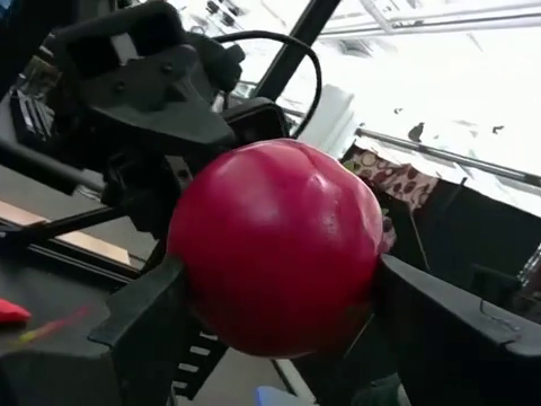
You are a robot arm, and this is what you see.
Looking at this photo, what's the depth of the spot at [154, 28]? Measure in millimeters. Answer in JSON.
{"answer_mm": 178}
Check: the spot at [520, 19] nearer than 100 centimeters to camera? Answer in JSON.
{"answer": false}
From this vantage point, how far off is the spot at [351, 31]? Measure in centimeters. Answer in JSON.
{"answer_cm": 384.6}
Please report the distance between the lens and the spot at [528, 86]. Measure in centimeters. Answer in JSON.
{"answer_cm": 272.4}
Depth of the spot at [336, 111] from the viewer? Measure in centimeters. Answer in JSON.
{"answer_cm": 355.7}
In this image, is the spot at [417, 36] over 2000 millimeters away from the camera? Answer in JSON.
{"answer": true}
